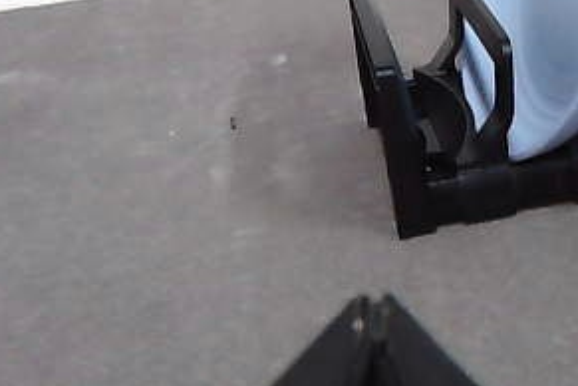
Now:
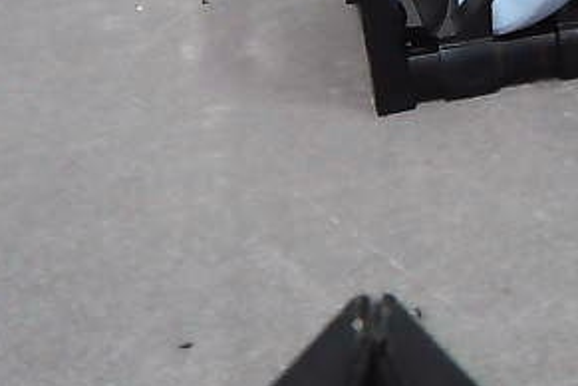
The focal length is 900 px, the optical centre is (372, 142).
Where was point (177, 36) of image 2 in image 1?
[207, 161]
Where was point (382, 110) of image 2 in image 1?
[403, 234]
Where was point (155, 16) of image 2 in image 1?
[187, 142]
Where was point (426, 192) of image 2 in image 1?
[447, 316]
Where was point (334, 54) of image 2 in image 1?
[357, 178]
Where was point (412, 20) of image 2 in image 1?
[431, 146]
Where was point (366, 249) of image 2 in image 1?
hidden
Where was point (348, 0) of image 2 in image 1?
[370, 125]
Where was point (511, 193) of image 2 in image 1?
[530, 318]
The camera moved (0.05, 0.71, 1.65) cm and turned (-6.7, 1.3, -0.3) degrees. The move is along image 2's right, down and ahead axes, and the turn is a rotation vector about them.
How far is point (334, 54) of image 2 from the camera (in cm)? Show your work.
In image 1: (357, 178)
Lens distortion: small
Corrected for the turn = (357, 178) rotated by (6.7, -1.3, 0.3) degrees = (337, 72)
Shift in y = 72 - 54 = 18 px
Pixels from centre = 72 - 142 = -70 px
Depth = (focal length * move down - pixels from centre * move ahead) / shift = (900 * 0.71 - (-70) * 1.65) / 18 = (639 - (-115.5)) / 18 = 754.5 / 18 = 41.9 cm
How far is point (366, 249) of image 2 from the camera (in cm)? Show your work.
In image 1: hidden, so can't triangulate
Depth: about 30.5 cm
